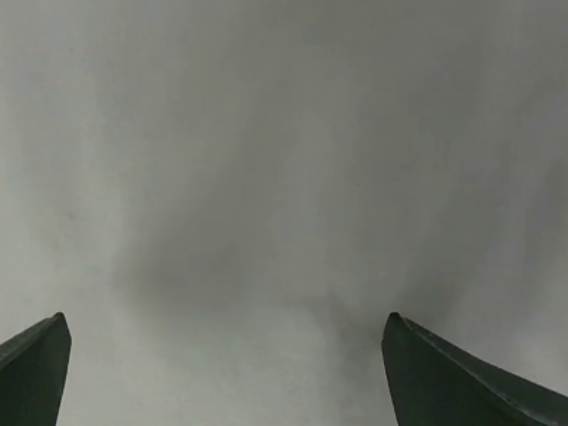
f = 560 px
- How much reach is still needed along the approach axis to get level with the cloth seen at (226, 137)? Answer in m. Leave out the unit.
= 0.048
